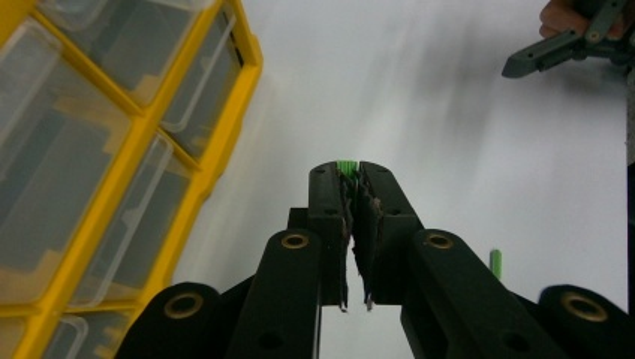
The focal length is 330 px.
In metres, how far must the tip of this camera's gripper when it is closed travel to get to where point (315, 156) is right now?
0.213

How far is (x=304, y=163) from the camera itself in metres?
0.322

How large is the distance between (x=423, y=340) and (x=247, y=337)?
0.040 meters

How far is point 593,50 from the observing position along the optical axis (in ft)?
0.684

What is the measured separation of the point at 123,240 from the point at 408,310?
0.633 feet

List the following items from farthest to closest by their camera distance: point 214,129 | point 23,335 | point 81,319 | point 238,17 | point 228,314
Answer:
point 214,129
point 238,17
point 81,319
point 23,335
point 228,314

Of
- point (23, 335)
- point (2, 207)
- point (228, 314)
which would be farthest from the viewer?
point (23, 335)

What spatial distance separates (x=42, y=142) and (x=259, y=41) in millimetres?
271

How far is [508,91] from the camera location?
340 millimetres

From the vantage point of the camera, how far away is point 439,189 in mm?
308

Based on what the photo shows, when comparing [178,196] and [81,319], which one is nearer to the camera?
[81,319]

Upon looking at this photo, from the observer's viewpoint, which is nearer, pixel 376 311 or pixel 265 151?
pixel 376 311

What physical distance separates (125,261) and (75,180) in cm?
8.2

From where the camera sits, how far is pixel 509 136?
1.061ft

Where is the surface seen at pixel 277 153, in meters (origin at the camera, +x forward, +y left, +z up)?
(0.326, 0.040, 0.027)

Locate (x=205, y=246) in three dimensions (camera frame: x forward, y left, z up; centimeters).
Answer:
(29.7, 10.2, -6.1)

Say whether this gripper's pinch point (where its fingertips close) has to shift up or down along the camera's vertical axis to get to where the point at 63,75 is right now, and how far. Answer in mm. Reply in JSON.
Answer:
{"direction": "up", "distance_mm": 57}

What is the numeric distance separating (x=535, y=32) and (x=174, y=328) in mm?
453

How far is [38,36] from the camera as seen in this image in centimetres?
13.2

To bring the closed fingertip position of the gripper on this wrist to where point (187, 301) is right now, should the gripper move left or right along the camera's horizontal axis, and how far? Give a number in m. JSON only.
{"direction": "left", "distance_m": 0.034}

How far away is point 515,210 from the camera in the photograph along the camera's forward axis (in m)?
0.299

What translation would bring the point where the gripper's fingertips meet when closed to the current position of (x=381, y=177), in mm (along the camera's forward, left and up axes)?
(-15, -10, 8)

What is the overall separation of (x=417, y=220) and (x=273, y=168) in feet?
0.825

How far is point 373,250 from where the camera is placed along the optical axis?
8.1 centimetres

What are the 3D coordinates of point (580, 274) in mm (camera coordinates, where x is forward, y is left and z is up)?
(279, -227, -82)

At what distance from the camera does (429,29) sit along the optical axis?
37.0 cm

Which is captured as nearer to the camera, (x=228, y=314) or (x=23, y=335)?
(x=228, y=314)
